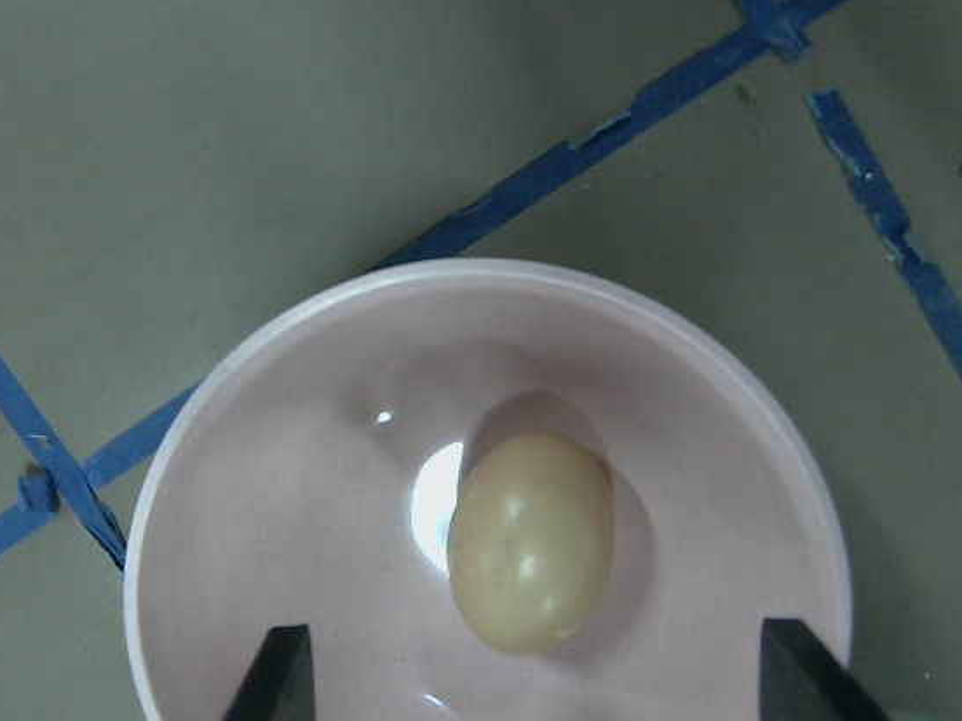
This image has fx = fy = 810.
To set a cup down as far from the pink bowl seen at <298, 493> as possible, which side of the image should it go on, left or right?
right
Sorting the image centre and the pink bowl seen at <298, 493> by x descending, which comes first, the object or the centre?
the centre
